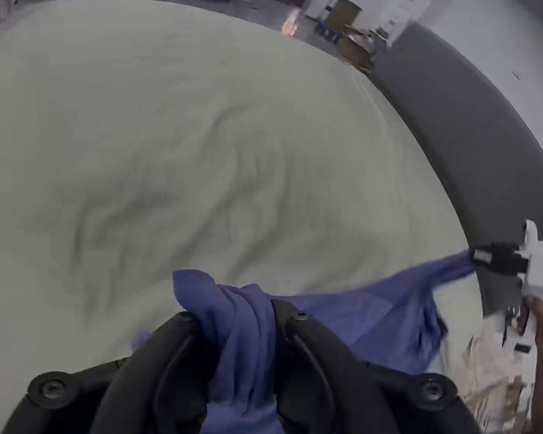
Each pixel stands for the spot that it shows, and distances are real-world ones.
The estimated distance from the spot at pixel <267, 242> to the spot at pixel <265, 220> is 32mm.
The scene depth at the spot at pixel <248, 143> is 363mm.
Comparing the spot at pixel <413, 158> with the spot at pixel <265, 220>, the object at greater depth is the spot at pixel <413, 158>.
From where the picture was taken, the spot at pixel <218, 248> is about 259mm away.
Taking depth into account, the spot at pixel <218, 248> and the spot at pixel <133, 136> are 203mm apart.
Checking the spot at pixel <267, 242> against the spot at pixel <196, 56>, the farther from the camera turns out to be the spot at pixel <196, 56>.
